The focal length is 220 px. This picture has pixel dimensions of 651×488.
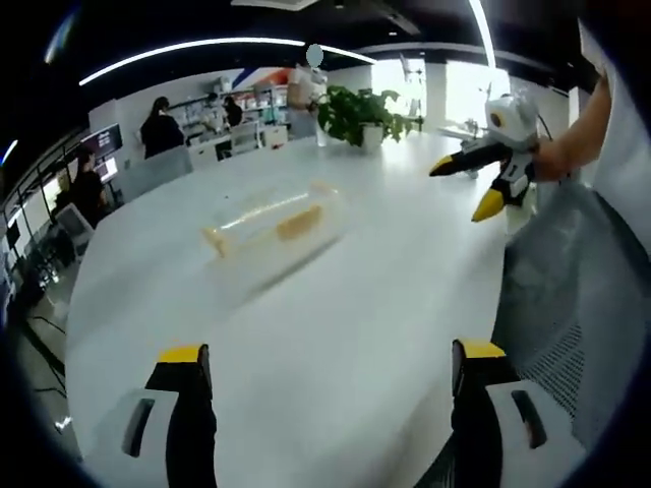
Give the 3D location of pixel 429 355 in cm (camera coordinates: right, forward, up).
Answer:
(9.2, 16.7, -10.2)

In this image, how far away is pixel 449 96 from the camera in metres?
3.456

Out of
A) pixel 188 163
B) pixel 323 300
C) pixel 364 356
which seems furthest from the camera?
pixel 188 163

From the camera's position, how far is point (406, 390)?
14.2 cm

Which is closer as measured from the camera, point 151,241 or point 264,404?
point 264,404

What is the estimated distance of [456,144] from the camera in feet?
3.973

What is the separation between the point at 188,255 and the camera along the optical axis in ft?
1.015

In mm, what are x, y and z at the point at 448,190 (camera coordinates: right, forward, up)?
(299, 482, 139)

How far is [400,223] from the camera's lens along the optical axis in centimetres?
35.7

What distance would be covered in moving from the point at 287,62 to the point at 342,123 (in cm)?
482.5

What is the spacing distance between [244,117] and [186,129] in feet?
4.168

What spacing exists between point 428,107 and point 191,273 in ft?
18.012

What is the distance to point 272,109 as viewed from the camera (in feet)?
11.688

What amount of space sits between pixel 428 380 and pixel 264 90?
456.8cm

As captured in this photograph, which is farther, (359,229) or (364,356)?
(359,229)

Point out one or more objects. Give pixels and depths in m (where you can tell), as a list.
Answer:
- grey mesh chair (570, 295)
- potted plant (356, 112): 0.663 m
- clear plastic food container (276, 219)
- white table (346, 315): 0.214 m

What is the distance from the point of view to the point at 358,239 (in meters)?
0.324

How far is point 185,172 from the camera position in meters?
0.932
